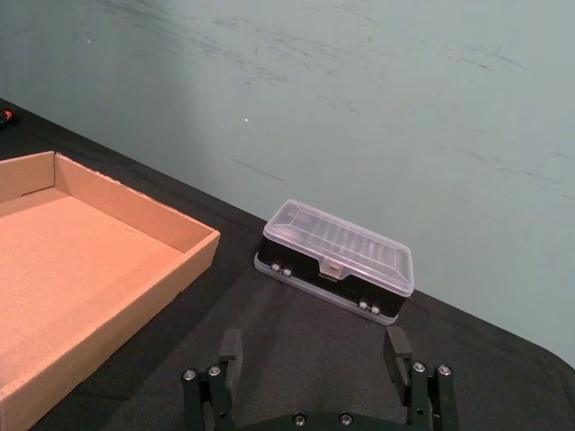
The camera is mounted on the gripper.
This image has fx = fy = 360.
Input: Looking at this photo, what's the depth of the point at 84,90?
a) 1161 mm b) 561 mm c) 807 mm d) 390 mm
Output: c
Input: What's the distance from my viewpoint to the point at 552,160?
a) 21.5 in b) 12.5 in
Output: a
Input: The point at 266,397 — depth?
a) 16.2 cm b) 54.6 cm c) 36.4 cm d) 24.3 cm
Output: d
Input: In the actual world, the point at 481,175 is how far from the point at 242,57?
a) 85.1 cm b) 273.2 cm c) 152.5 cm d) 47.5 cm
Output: d
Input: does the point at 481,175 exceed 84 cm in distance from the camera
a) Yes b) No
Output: b
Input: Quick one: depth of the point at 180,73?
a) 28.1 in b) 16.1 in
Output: a
